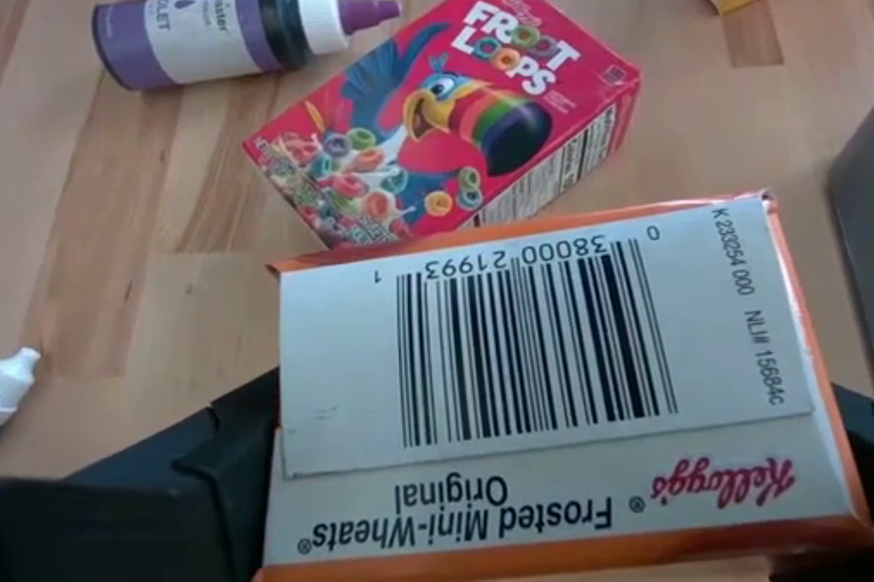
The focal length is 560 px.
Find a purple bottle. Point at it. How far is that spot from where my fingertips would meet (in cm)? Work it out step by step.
Where the fingertips would meet: pixel (536, 365), depth ≈ 10.9 cm
Purple bottle: pixel (227, 38), depth ≈ 22.0 cm
Ahead = object depth - fingertip depth = 22.0 - 10.9 = 11.1 cm
Right of the fingertips ≈ -11.1 cm
Down from the fingertips ≈ -10.9 cm
Distance = sqrt(ahead^2 + right^2 + down^2) = sqrt(11.1^2 + (-11.1)^2 + (-10.9)^2) = 19.1 cm
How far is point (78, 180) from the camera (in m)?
0.231
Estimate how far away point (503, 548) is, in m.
0.061
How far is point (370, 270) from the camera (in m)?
0.075
